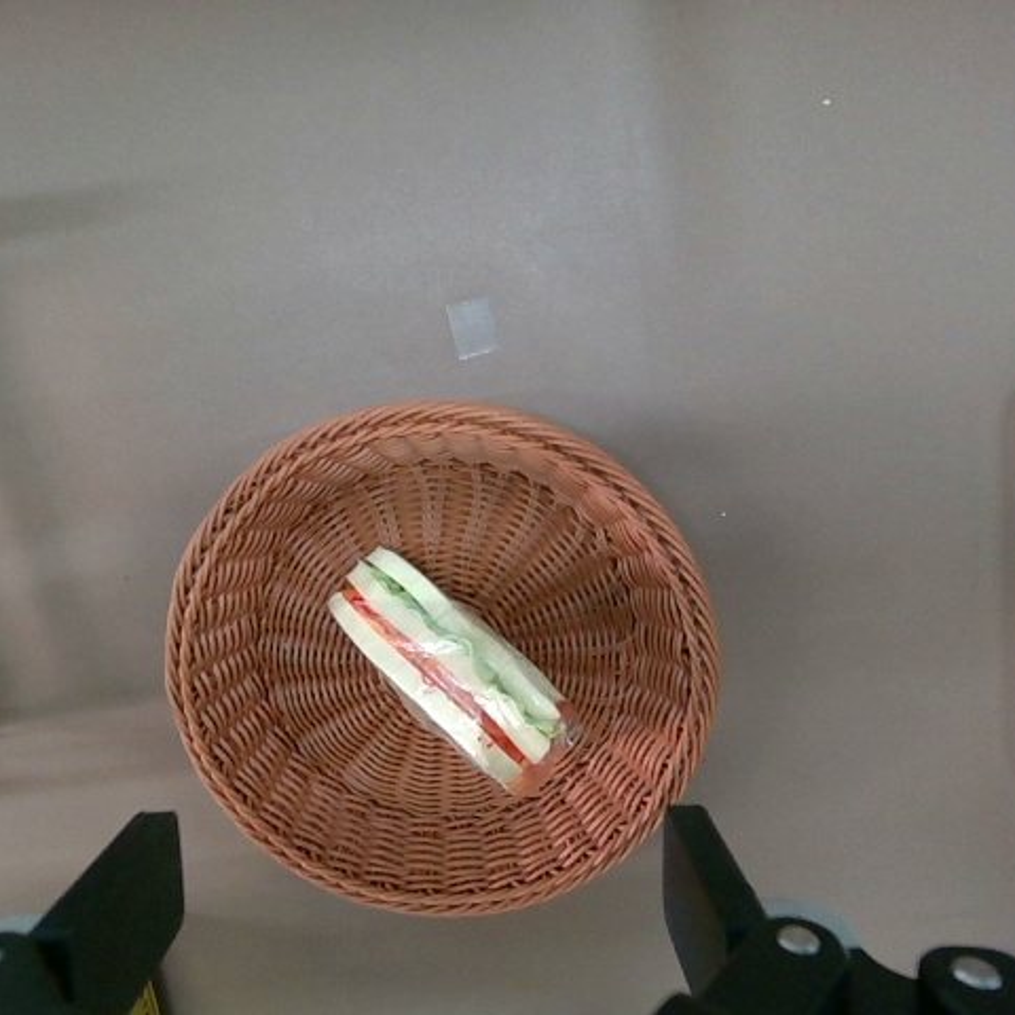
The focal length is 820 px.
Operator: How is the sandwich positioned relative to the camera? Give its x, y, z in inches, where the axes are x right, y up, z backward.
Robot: -0.5, -2.9, -15.7
